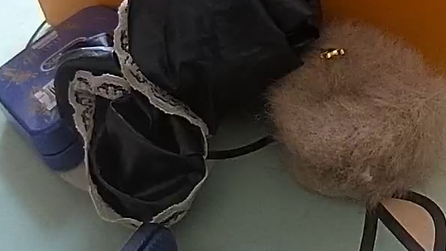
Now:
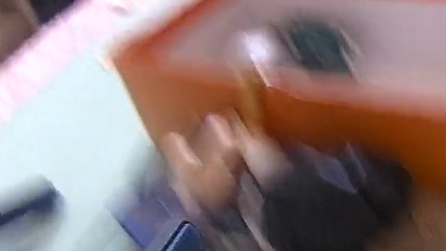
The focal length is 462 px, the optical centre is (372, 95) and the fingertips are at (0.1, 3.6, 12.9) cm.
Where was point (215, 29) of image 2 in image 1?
out of view
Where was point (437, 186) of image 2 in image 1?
[361, 20]
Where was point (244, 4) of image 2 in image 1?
out of view
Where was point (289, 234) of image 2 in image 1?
[163, 54]
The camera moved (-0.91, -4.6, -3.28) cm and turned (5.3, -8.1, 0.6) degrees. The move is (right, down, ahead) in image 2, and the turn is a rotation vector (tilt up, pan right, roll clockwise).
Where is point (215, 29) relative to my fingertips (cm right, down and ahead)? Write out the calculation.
Match in image 1: out of view, so can't triangulate
Estimated depth ≈ 29.0 cm
Right of the camera ≈ -10.4 cm
Down from the camera ≈ -4.4 cm
Offset = (right, down, depth) − fingertips = (-10.4, -4.4, 29.0) − (0.1, 3.6, 12.9) = (-10.5, -8.0, 16.1) cm
Is that point where the fingertips would close? no
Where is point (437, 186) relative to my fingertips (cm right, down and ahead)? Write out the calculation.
Match in image 1: (361, 20)
Lens distortion: small
Corrected for the turn = (361, 20) rotated by (-5.3, 8.1, -0.6) degrees = (426, 63)
Parallax in y = 63 − 186 = -123 px
Pixels from centre = 63 − 95 = -32 px
Depth = (focal length × move down − pixels from centre × move ahead) ÷ parallax = (462 × (-4.6) − (-32) × (-3.28)) ÷ (-123) = (-2125.2 − 104.96) ÷ (-123) = -2230.16 ÷ (-123) = 18.1 cm
Right of the camera = (x − centre x) × depth ÷ focal length = (437 − 372) × 18.1 ÷ 462 = 2.5 cm
Down from the camera = (y − centre y) × depth ÷ focal length = (186 − 95) × 18.1 ÷ 462 = 3.6 cm
Offset = (right, down, depth) − fingertips = (2.5, 3.6, 18.1) − (0.1, 3.6, 12.9) = (2.4, 0.0, 5.2) cm
Is that point where the fingertips would close? no
